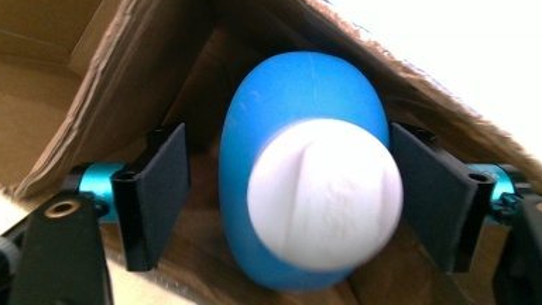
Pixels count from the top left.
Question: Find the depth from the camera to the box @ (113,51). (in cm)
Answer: Roughly 8.7 cm from the viewpoint.

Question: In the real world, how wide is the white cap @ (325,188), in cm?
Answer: 3.0 cm wide.

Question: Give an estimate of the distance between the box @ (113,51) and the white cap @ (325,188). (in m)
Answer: ~0.070 m

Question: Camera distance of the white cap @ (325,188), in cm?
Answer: Looks like 5.9 cm.

